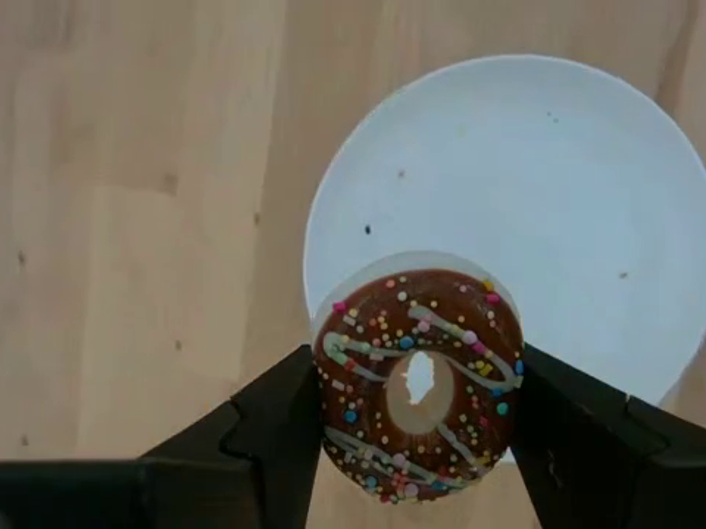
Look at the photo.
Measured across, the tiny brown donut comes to 0.038 m.
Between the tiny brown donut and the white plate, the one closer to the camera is the tiny brown donut.
